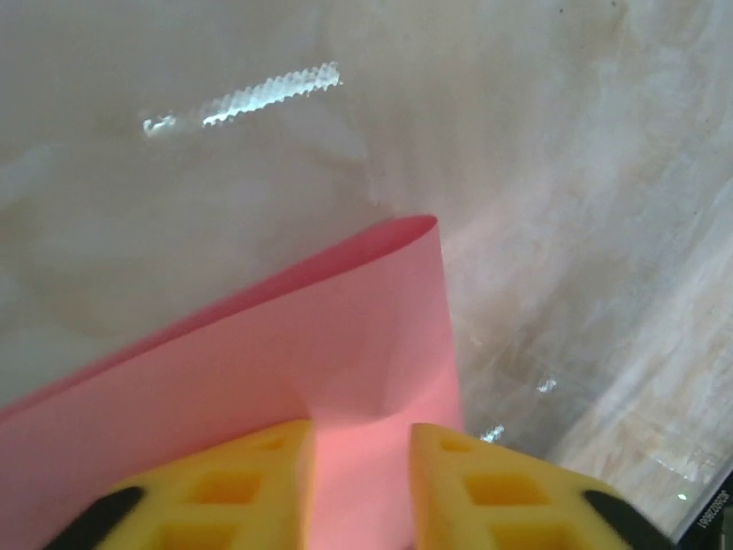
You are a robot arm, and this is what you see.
How far forward must the end effector still travel before its fingertips draw level with the thin pink-red paper sheet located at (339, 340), in centimetres? Roughly is fine. -> 1 cm
Determine whether the gripper is lined up with the thin pink-red paper sheet to a tolerance of 0.8 cm. -> no
